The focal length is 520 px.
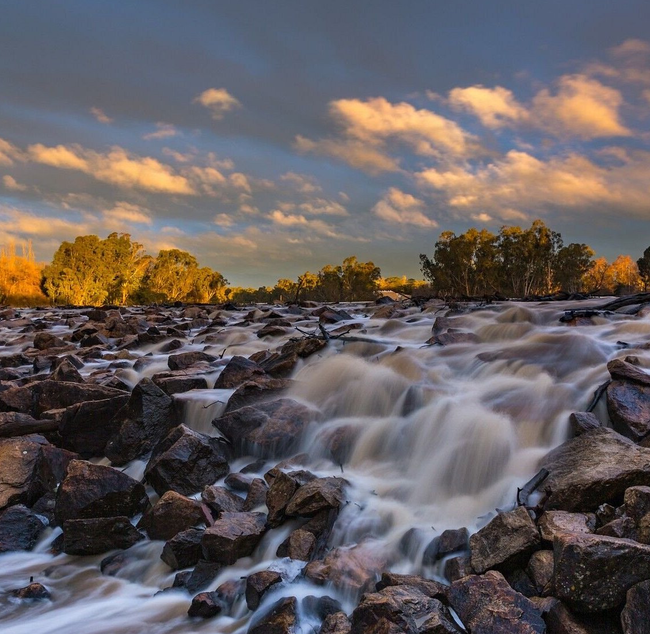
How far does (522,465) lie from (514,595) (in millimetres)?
1424

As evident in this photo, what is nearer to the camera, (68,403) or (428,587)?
(428,587)

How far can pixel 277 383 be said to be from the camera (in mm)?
5572

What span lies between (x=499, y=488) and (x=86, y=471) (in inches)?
113

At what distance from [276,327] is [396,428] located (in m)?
5.23

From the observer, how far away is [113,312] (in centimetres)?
1674

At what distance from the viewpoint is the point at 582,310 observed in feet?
26.3

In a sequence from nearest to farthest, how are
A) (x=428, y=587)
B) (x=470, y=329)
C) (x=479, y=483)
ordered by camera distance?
(x=428, y=587) → (x=479, y=483) → (x=470, y=329)

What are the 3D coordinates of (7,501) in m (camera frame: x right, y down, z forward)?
(-2.40, 1.39, 4.06)

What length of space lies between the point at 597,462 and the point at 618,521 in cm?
60

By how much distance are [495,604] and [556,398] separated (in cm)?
248

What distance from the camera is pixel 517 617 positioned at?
2.14 meters

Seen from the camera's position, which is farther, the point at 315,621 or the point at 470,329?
the point at 470,329

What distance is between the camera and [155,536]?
142 inches

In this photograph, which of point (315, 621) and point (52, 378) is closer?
point (315, 621)

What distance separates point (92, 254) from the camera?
44703 millimetres

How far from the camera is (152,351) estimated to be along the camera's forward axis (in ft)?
29.8

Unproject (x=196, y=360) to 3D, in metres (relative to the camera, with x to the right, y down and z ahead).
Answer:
(-1.73, 0.59, 7.14)

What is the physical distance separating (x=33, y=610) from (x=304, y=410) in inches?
99.4

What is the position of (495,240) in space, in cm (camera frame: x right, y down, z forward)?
(1255, -562, 3789)

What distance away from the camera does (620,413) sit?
366cm

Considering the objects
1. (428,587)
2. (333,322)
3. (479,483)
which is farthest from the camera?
(333,322)

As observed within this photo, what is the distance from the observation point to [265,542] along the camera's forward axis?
3.33 metres
